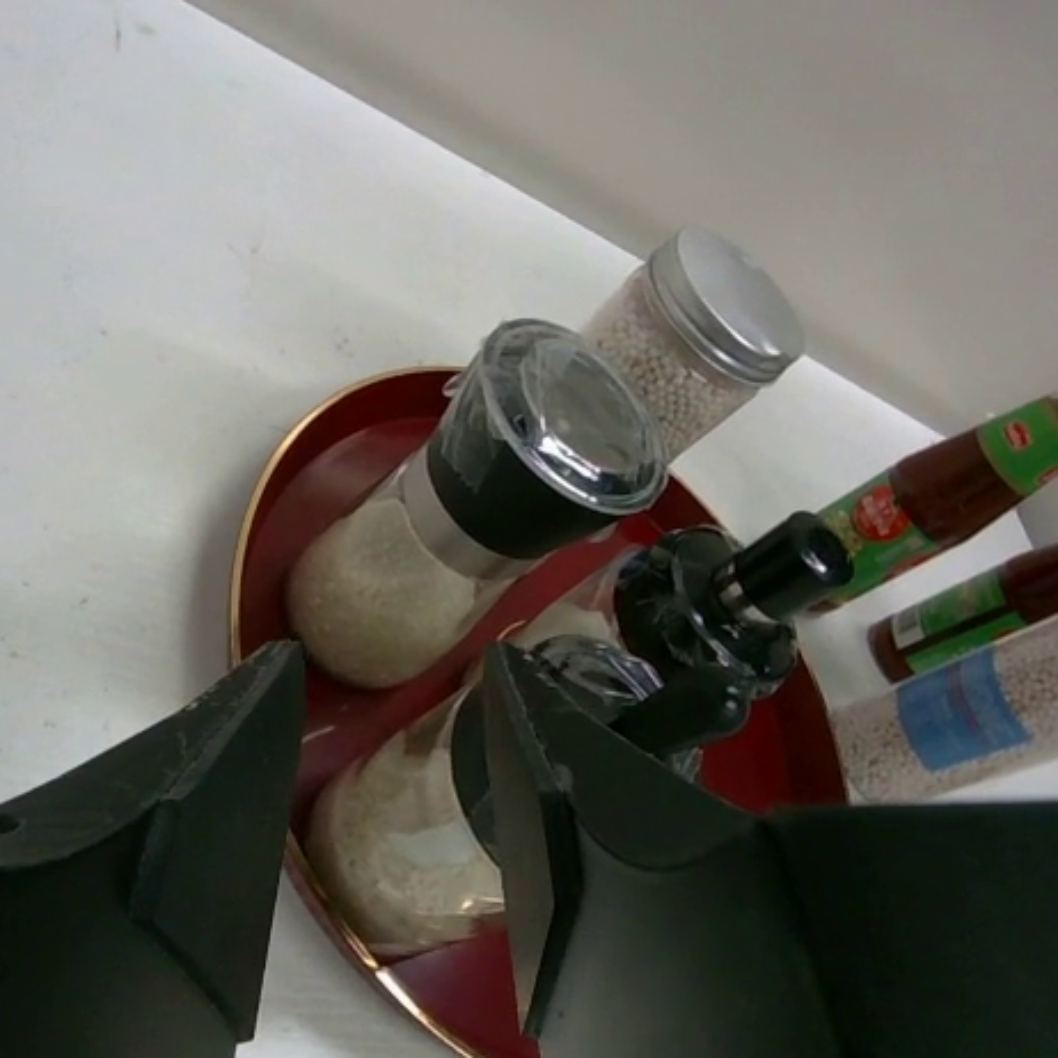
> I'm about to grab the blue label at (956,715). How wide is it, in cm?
About 4.7 centimeters.
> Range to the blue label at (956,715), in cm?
About 41.4 centimeters.
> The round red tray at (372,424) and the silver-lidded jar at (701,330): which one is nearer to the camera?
The silver-lidded jar.
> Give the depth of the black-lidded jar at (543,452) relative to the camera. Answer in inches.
About 8.8 inches.
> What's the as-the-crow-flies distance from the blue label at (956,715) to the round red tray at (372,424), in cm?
About 30.3 centimeters.
